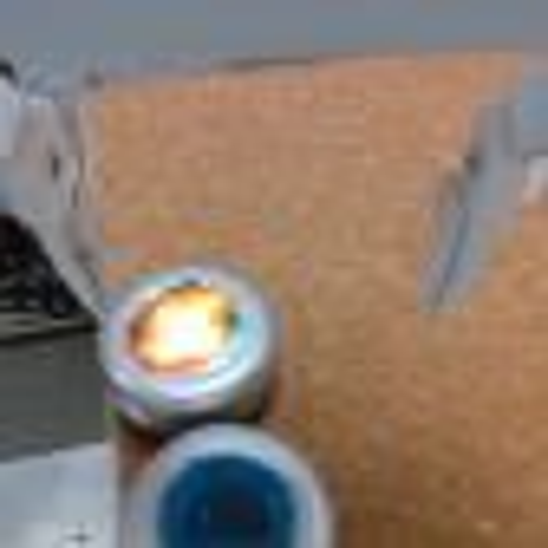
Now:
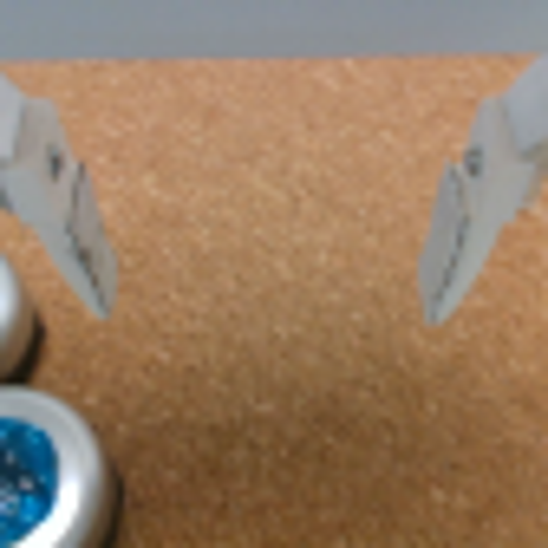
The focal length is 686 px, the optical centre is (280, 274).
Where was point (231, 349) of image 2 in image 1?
[451, 448]
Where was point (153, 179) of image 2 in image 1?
[396, 260]
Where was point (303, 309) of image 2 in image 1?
[533, 429]
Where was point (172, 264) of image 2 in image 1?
[403, 346]
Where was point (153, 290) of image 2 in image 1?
[381, 367]
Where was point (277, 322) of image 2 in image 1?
[503, 435]
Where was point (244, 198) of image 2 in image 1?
[484, 300]
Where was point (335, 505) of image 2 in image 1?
out of view
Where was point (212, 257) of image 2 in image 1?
[443, 350]
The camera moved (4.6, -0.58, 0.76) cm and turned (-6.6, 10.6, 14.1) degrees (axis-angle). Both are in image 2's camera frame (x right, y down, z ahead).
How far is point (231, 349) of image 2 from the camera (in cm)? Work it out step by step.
Same point in image 1: (451, 448)
Lens distortion: small
Without the rotation = (451, 448) rotated by (6.6, -10.6, -14.1) degrees = (345, 333)
Parallax in x = 345 - 231 = 114 px
Pixels from centre = 345 - 280 = 65 px
Depth = (focal length * move right - pixels from centre * move ahead) / parallax = (686 * 4.6 - 65 * 0.76) / 114 = (3155.6 - 49.4) / 114 = 3106.2 / 114 = 27.2 cm
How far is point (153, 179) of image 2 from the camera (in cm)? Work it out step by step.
Same point in image 1: (396, 260)
Lens distortion: small
Without the rotation = (396, 260) rotated by (6.6, -10.6, -14.1) degrees = (253, 169)
Parallax in x = 253 - 153 = 100 px
Pixels from centre = 253 - 280 = -27 px
Depth = (focal length * move right - pixels from centre * move ahead) / parallax = (686 * 4.6 - (-27) * 0.76) / 100 = (3155.6 - (-20.52)) / 100 = 3176.12 / 100 = 31.8 cm
